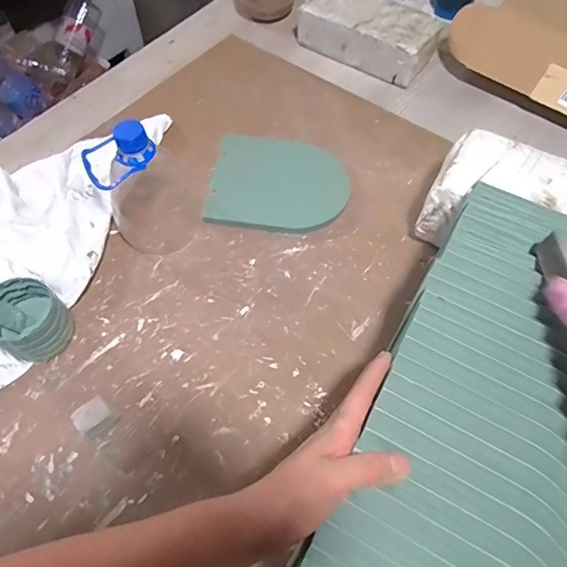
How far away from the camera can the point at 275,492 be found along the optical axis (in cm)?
27.0

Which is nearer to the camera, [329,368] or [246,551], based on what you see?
[246,551]

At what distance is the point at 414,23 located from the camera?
2.097ft

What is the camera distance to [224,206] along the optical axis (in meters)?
0.532

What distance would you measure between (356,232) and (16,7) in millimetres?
1496

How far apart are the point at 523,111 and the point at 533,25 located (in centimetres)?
11.1

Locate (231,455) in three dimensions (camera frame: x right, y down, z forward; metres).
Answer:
(-0.048, 0.159, 0.400)

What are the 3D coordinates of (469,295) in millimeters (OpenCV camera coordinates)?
(153, 10, 357)

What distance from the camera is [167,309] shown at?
47.5 cm

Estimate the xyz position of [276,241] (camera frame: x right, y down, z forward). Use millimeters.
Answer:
(-8, -50, 519)

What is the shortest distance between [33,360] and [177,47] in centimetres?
55.0

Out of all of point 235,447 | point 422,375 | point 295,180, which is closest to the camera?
point 422,375

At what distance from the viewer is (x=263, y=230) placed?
526mm

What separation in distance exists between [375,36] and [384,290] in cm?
39.7

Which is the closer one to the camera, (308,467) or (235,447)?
(308,467)

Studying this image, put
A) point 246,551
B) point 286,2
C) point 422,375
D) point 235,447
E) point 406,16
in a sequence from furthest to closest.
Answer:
point 286,2, point 406,16, point 235,447, point 422,375, point 246,551

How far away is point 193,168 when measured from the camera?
572mm

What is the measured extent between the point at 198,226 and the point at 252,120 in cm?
20.5

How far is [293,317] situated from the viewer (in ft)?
1.542

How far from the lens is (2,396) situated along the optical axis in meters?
0.423

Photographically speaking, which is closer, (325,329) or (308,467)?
(308,467)

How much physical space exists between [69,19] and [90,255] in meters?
1.177

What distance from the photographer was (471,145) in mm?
465
